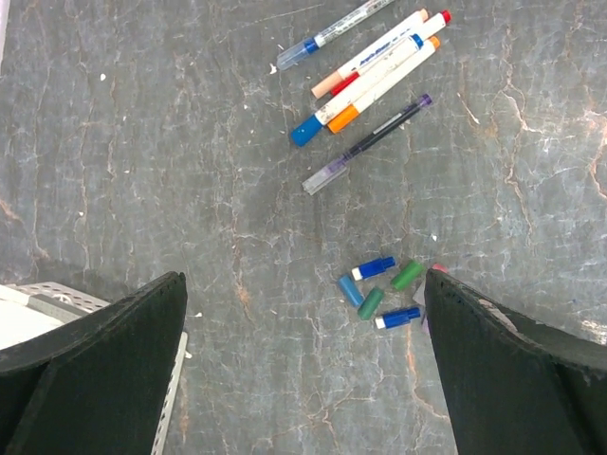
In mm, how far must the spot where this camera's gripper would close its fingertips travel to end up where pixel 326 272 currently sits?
257

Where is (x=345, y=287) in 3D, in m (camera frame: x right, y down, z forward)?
(0.040, 0.057, 0.391)

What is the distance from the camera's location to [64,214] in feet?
1.587

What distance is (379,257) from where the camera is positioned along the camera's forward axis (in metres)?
0.390

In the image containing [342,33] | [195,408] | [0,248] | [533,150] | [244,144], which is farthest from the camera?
[0,248]

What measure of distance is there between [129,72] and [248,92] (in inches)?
5.72

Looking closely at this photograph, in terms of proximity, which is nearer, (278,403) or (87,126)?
(278,403)

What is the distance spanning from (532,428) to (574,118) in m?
0.350

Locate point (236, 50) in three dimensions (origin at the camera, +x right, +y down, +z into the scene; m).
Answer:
(-0.068, -0.181, 0.419)

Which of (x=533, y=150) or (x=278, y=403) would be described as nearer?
(x=533, y=150)

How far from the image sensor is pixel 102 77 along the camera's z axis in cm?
46.2

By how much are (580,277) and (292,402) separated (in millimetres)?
294

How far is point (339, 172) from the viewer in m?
0.392

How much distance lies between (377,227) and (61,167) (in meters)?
0.373

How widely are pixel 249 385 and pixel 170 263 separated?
0.156 metres

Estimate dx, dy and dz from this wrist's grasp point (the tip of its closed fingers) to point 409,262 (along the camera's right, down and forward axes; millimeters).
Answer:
(99, 13, 233)

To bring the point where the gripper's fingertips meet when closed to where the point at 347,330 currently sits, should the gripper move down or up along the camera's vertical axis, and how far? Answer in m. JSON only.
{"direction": "down", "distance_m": 0.082}

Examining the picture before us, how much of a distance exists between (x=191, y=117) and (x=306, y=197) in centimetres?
15.3

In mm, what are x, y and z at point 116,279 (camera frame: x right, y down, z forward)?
(-214, 59, 468)

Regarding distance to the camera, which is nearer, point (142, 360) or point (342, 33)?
point (142, 360)

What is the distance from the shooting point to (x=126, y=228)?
0.462 m

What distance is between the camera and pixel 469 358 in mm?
107

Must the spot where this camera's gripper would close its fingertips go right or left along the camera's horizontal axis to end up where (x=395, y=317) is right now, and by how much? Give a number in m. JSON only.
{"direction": "right", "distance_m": 0.085}

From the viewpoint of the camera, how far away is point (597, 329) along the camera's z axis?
1.129 ft

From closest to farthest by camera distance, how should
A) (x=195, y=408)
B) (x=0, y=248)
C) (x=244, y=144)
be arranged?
(x=244, y=144)
(x=195, y=408)
(x=0, y=248)

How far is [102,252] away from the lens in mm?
472

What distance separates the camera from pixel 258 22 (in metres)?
0.412
